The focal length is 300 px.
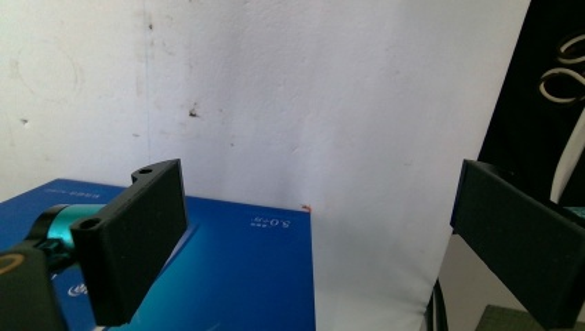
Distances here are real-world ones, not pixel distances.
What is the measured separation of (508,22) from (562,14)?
0.527 ft

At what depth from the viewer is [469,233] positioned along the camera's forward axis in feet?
0.30

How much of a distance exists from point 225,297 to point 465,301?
1189mm

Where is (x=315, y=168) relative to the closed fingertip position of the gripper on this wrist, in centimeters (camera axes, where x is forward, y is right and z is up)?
(16.3, 1.1, 0.5)

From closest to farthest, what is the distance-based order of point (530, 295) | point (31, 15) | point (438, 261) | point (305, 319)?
point (530, 295) < point (305, 319) < point (31, 15) < point (438, 261)

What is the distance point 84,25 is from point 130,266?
25.6 cm

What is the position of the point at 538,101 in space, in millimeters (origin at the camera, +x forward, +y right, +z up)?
(343, 284, 75)

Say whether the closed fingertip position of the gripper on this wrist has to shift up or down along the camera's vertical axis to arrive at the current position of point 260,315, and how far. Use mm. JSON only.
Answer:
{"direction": "down", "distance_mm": 76}

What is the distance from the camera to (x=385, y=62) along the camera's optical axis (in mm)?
246

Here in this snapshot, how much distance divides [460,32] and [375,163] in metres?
0.12

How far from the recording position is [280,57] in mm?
246

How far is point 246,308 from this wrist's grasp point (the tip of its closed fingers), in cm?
10.0

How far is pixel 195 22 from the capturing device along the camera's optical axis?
23.9cm

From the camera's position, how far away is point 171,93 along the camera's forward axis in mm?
258

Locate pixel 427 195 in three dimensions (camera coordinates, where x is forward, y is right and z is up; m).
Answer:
(0.283, 0.127, -0.028)

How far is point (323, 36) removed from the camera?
24.0cm

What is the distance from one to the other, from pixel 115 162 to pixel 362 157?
229 millimetres

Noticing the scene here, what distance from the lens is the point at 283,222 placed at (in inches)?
10.40

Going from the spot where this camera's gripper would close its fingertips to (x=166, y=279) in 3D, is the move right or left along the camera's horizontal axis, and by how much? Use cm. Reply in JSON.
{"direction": "left", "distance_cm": 8.7}

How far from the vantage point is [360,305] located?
12.85 inches

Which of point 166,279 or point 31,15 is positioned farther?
point 31,15

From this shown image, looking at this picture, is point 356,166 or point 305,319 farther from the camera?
point 356,166

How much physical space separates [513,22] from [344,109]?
14.7 cm

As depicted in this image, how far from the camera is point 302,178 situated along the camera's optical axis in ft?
0.92

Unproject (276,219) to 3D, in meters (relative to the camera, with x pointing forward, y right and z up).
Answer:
(0.268, -0.015, -0.048)

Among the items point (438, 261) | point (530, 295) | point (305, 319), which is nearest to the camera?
point (530, 295)

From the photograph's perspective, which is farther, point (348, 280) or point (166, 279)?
point (348, 280)
